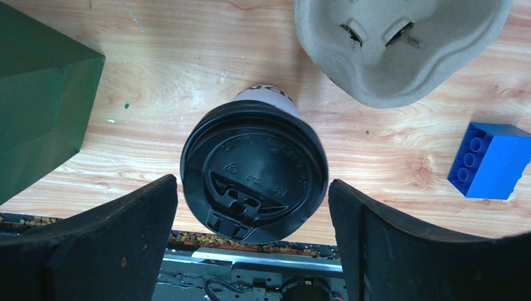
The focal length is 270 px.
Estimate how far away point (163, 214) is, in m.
0.13
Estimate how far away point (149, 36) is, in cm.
23.2
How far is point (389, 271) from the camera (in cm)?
7.6
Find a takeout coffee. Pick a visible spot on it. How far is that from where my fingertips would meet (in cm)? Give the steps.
Where the fingertips would meet: pixel (252, 181), depth ≈ 14.9 cm
Takeout coffee: pixel (253, 169), depth ≈ 13.6 cm
Forward = object depth - fingertip depth = 13.6 - 14.9 = -1.3 cm
Right of the fingertips ≈ 0.1 cm
Down from the fingertips ≈ -0.8 cm
Straight-line distance = sqrt(forward^2 + right^2 + down^2) = sqrt((-1.3)^2 + 0.1^2 + (-0.8)^2) = 1.5 cm
